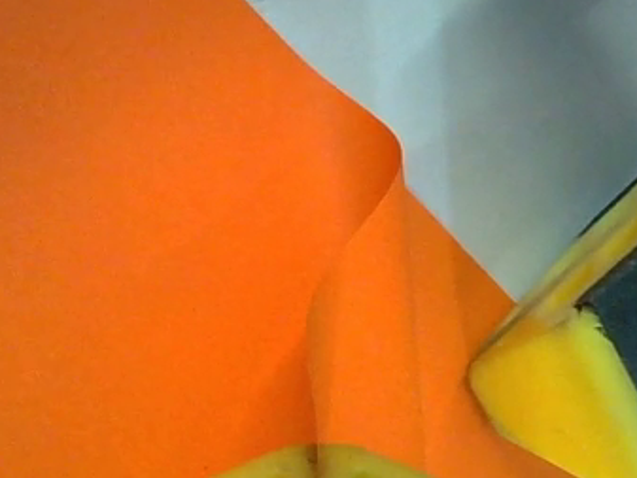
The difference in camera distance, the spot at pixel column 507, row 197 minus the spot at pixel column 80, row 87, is 3.5cm.
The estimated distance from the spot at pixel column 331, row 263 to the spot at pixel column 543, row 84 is 6.6cm.
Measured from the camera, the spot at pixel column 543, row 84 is 16.0cm away.
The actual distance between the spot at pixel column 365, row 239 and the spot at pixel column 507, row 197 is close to 3.6cm.
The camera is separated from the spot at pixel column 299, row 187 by 13.2cm.
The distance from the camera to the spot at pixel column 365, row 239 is 13.5cm.
